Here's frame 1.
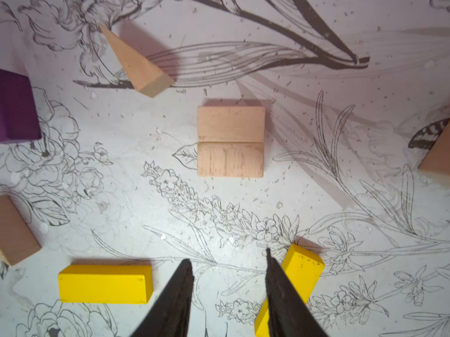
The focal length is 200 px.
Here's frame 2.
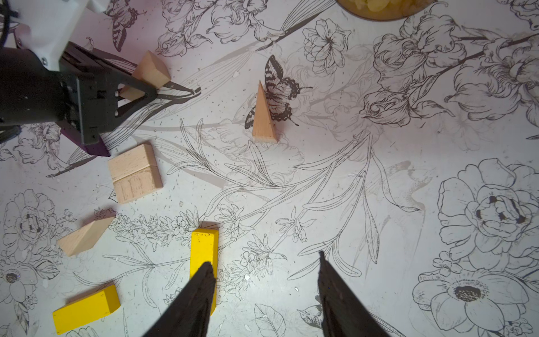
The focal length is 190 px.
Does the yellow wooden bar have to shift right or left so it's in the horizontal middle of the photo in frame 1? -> Right
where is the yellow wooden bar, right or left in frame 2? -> Left
